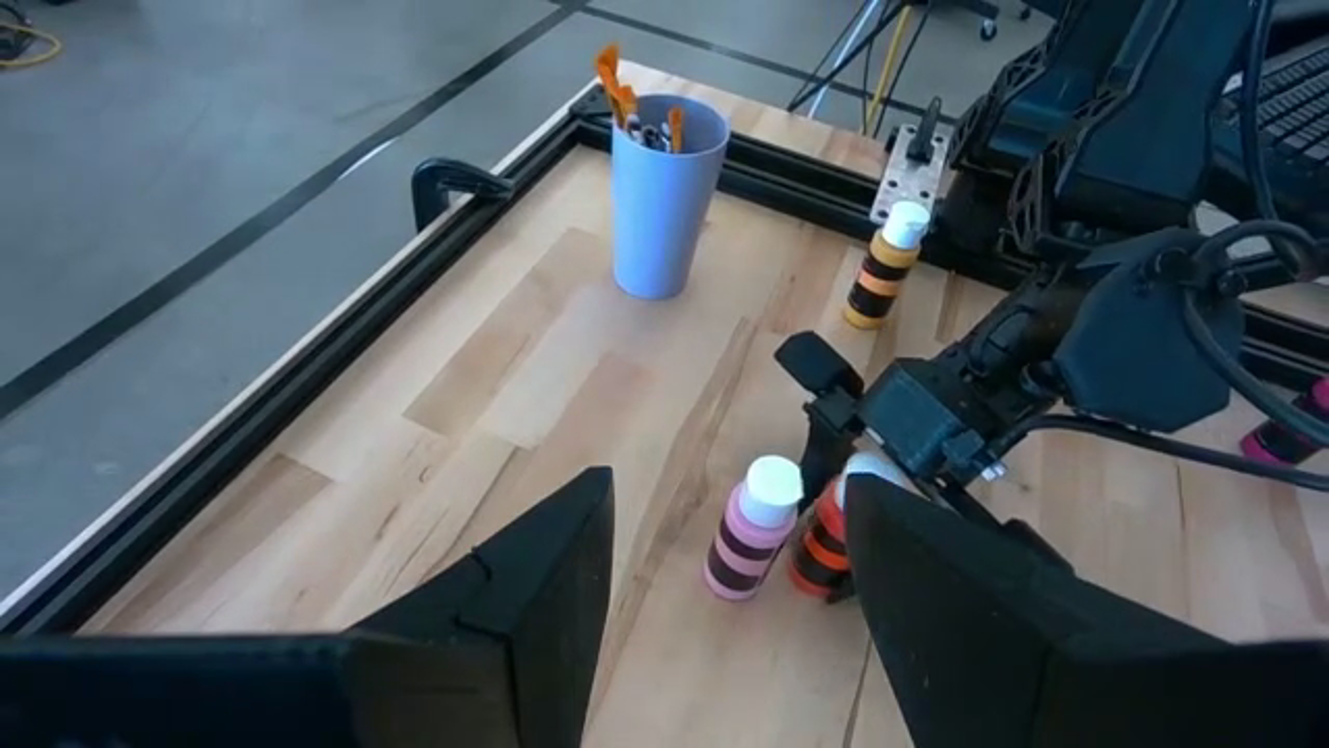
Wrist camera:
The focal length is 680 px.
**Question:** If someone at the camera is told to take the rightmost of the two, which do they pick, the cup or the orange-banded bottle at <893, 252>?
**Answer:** the orange-banded bottle

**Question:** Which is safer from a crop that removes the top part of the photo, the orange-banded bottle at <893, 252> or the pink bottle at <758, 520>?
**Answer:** the pink bottle

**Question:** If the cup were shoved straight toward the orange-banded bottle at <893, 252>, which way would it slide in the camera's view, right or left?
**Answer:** right

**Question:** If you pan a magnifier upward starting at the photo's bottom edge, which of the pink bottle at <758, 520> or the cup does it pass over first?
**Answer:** the pink bottle

